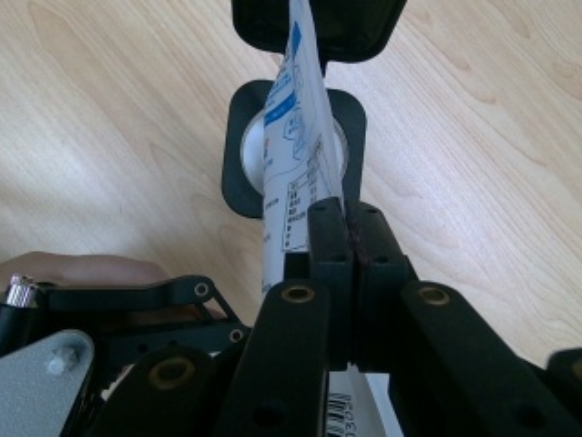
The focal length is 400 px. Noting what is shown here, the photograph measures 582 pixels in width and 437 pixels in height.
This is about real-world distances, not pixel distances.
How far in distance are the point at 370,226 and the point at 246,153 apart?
123 mm

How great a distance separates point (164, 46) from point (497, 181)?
10.58 inches

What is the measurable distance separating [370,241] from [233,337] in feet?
0.289

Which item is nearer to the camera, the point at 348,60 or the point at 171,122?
the point at 348,60

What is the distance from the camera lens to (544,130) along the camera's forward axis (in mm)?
305

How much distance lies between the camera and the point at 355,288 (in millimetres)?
84

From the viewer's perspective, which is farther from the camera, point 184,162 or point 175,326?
point 184,162

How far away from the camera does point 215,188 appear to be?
11.26 inches

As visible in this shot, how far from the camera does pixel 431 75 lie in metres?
0.299

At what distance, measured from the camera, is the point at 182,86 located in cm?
28.5

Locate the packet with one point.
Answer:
[297,137]

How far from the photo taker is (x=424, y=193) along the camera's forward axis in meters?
0.297

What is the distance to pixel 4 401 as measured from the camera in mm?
86

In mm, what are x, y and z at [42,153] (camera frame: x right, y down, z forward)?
(-170, -44, 278)

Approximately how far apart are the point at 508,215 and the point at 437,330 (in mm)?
280

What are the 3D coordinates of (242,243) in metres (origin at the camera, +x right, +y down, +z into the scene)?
(-0.034, 0.018, 0.287)

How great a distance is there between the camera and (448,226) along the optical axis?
298mm

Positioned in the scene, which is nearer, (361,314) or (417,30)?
(361,314)
